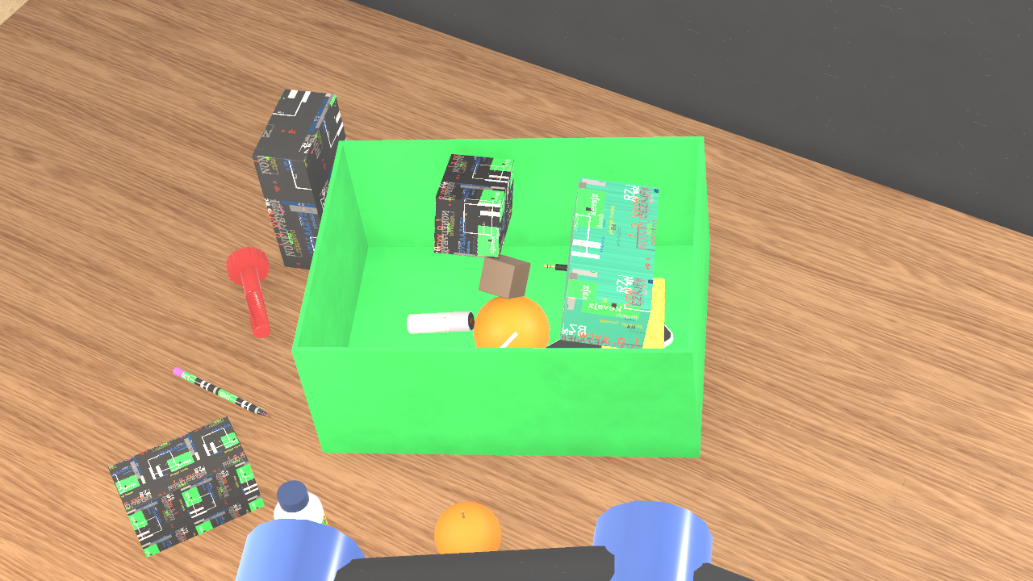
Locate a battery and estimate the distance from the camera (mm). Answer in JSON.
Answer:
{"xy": [441, 322], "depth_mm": 2094}

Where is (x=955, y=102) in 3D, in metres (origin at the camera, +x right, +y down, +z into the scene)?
(0.471, -0.202, 2.107)

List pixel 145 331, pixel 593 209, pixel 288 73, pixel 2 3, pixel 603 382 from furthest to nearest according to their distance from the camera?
1. pixel 2 3
2. pixel 288 73
3. pixel 145 331
4. pixel 593 209
5. pixel 603 382

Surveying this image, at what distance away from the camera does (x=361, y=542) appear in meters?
2.01

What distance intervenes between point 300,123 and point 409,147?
0.13m

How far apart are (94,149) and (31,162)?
81 mm

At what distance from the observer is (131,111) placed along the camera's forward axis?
2491 mm

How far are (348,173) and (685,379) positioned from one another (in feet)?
1.58

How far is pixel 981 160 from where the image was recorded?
7.045 ft

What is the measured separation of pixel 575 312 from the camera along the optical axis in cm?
200.0

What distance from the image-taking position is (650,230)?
6.779 ft

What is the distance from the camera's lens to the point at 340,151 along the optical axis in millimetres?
2151

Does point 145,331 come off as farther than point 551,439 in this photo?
Yes

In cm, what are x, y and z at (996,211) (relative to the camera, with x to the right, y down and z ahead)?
(53.4, -8.8, 219.0)

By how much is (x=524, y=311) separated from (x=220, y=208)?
47.2 cm

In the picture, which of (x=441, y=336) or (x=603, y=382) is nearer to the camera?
(x=603, y=382)

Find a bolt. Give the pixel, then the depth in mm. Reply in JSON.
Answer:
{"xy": [250, 276], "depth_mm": 2230}

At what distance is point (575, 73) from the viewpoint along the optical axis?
243.5cm

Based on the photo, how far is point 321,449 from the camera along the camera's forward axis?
2.10 meters
